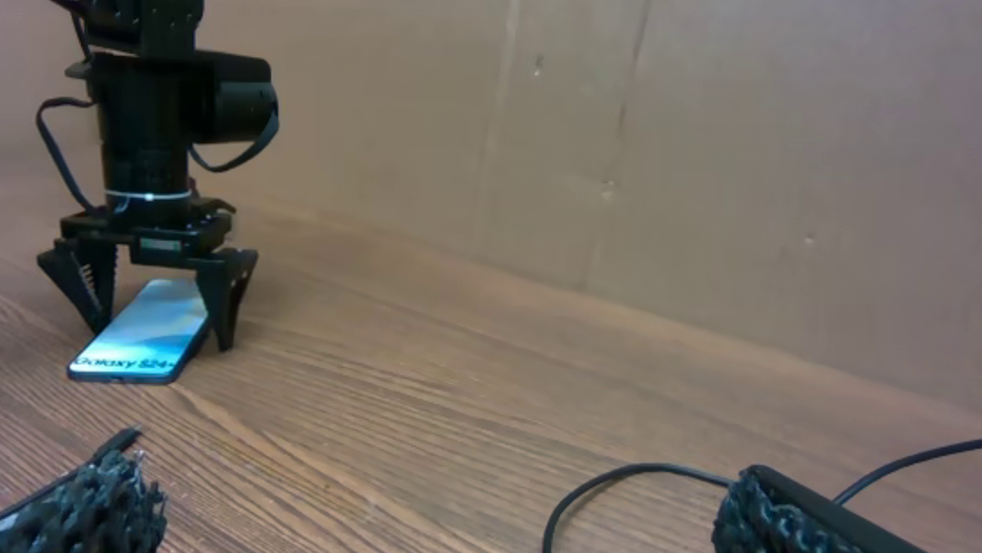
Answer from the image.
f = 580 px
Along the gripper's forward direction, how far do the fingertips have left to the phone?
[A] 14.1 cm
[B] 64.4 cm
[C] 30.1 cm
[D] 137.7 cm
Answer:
C
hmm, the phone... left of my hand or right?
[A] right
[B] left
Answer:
B
